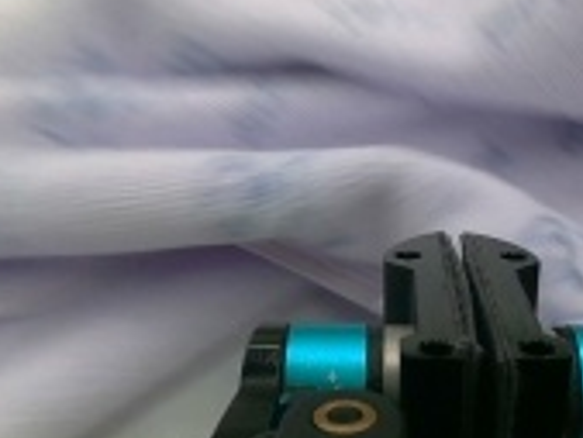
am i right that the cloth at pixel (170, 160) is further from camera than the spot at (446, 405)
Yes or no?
yes
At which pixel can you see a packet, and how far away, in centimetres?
not found
